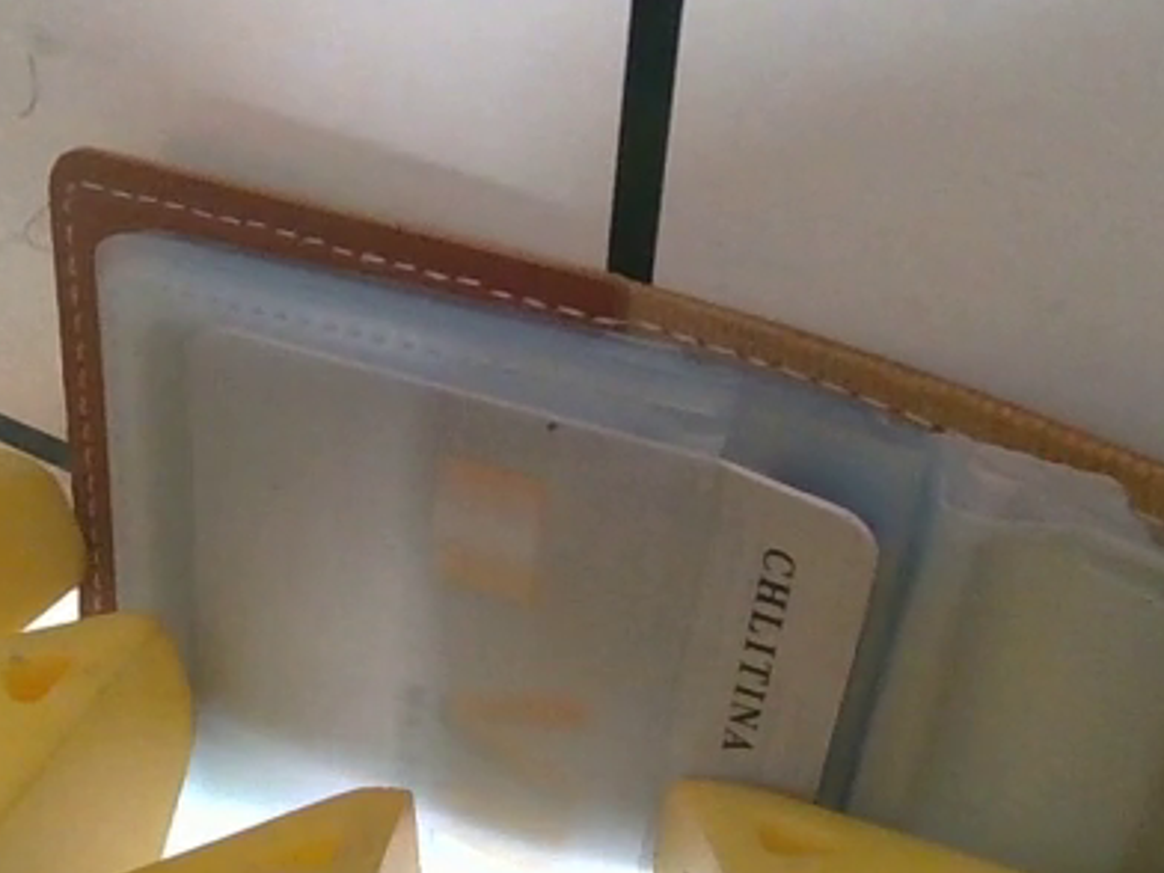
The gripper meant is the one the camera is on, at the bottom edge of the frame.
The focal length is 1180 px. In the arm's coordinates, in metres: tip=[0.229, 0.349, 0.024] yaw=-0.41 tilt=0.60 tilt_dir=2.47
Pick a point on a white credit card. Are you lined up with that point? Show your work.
White credit card: at (518, 616)
Spot straight below the gripper: (562, 831)
Offset right in the image ~ -0.003 m
Offset up in the image ~ 0.019 m
Image right, in the arm's axes = (cos(yaw), sin(yaw)) = (cos(-0.41), sin(-0.41)) = (0.917, -0.399)
Image up, in the arm's axes = (-sin(yaw), cos(yaw)) = (0.399, 0.917)
Move = offset right * image right + offset up * image up = -0.003 * (0.917, -0.399) + 0.019 * (0.399, 0.917) = (0.005, 0.019) m
Goal = tip + move = (0.229, 0.349) + (0.005, 0.019) = (0.234, 0.368) m
Distance to move = sqrt(0.005**2 + 0.019**2) = 0.01965 m
Lined up (within 0.02 m)? 0.01965 < 0.02, so yes
